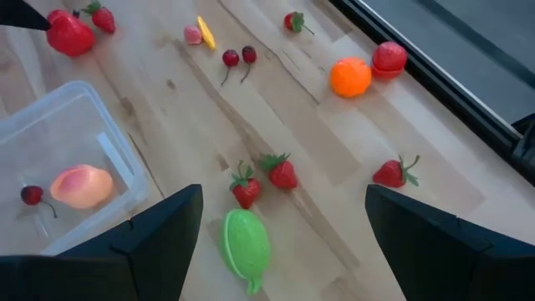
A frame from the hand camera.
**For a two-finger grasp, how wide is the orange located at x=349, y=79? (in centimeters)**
5.1 cm

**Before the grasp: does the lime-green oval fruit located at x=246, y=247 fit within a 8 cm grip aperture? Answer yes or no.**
yes

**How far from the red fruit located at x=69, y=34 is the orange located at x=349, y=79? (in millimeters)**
392 mm

